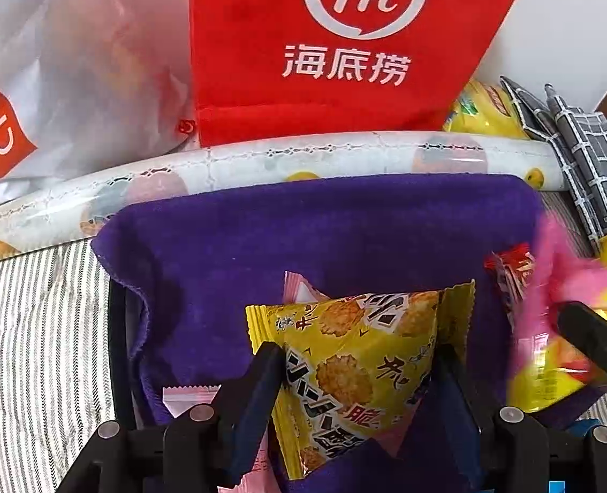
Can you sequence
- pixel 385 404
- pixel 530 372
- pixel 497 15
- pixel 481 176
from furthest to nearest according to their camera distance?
pixel 481 176, pixel 497 15, pixel 530 372, pixel 385 404

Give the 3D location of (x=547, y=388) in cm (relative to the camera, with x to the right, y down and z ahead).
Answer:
(11.4, 6.8, 11.4)

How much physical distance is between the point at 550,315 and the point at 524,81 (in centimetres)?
43.4

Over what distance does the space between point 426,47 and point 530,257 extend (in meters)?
0.19

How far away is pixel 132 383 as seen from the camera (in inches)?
5.67

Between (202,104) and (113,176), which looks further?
(202,104)

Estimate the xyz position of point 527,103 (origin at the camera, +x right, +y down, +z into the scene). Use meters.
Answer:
(0.277, -0.193, 0.322)

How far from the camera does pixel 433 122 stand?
0.27 meters

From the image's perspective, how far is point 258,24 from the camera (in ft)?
0.60

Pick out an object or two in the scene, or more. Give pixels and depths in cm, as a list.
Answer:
- purple terry-cloth towel (331, 222): 23.2 cm

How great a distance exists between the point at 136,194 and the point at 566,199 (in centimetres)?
45.3

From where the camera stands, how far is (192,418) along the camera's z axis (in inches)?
2.88

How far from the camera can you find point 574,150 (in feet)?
0.85

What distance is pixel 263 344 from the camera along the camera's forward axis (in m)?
0.11

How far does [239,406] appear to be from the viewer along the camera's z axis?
80 mm

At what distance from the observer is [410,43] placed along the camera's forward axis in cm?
20.3

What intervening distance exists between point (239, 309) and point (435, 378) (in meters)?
0.13

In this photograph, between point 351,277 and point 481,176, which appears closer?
point 351,277
